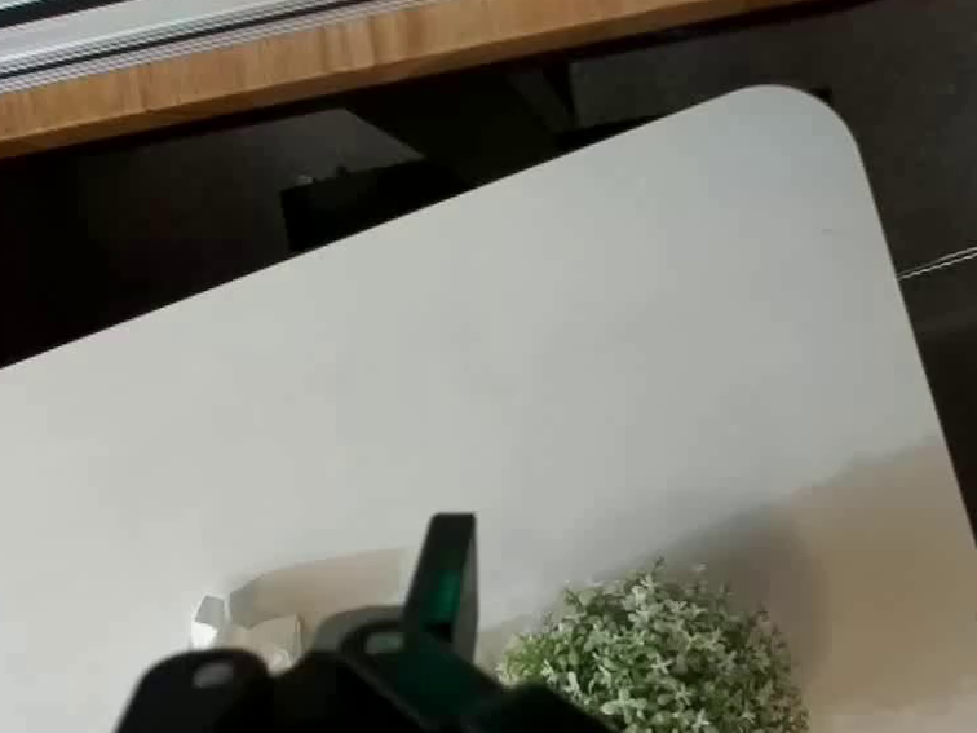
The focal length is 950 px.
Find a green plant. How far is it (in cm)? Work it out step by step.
Pixel: (649, 652)
Edge pixels: (560, 607), (805, 728)
Span in pixels = sqrt((805 - 560)**2 + (728 - 607)**2) = 273 px
Actual span ~ 10.6 cm
Distance from the camera = focal length * actual span / span in pixels = 950 * 10.6 / 273 = 36.9 cm
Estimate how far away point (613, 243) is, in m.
0.432
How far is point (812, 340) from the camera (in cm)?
42.5
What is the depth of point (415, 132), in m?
0.677
